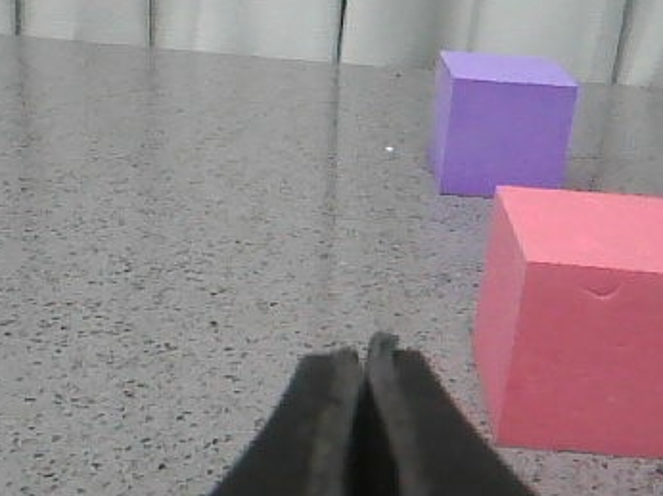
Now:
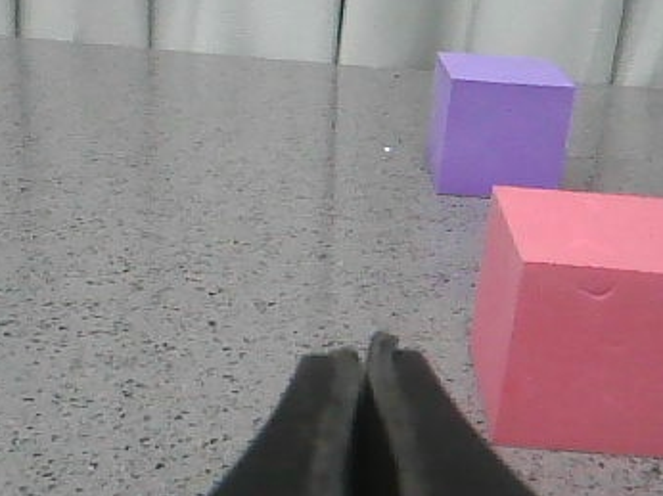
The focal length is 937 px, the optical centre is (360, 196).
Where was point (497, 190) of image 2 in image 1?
[500, 190]
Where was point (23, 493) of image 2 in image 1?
[25, 493]
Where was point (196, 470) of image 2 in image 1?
[198, 470]
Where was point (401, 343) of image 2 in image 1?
[402, 343]
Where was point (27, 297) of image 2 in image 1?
[28, 297]
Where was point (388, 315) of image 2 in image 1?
[390, 314]
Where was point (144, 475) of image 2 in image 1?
[146, 476]
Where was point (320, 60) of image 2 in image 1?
[322, 59]
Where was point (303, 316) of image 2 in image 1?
[305, 316]
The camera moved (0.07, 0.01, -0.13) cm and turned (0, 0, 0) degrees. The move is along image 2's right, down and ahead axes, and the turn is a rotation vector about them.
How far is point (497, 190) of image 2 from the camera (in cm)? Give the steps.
Same point in image 1: (500, 190)
Lens distortion: small
With the camera's turn undone = (500, 190) rotated by (0, 0, 0) degrees = (500, 190)
Parallax in x = 500 − 497 = 3 px, too small to triangulate
Depth by eye ≈ 30.5 cm
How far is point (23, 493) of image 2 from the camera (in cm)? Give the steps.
Same point in image 1: (25, 493)
Lens distortion: small
With the camera's turn undone = (25, 493) rotated by (0, 0, 0) degrees = (25, 493)
Parallax in x = 25 − 23 = 2 px, too small to triangulate
Depth by eye ≈ 24.1 cm
